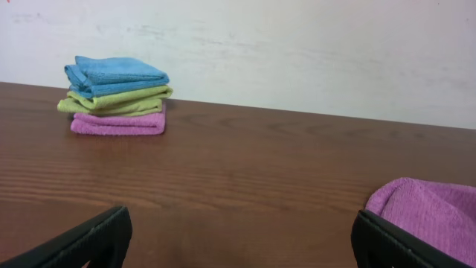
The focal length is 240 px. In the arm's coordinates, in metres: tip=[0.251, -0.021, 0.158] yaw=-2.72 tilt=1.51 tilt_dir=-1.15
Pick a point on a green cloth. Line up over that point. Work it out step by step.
Green cloth: pixel (137, 103)
Going straight down, the gripper lands: below the image
Gap right in the image ~ -0.178 m
Gap up in the image ~ 0.358 m
Image right, in the arm's axes = (cos(yaw), sin(yaw)) = (cos(-2.72), sin(-2.72)) = (-0.912, -0.409)
Image up, in the arm's axes = (-sin(yaw), cos(yaw)) = (0.409, -0.912)
Move = gap right * image right + gap up * image up = -0.178 * (-0.912, -0.409) + 0.358 * (0.409, -0.912) = (0.309, -0.254) m
New position = tip + move = (0.251, -0.021) + (0.309, -0.254) = (0.560, -0.275) m
Distance to move = sqrt(0.309**2 + (-0.254)**2) = 0.400 m
Lined up to begin with (within 0.02 m)? 0.400 >= 0.02, so no
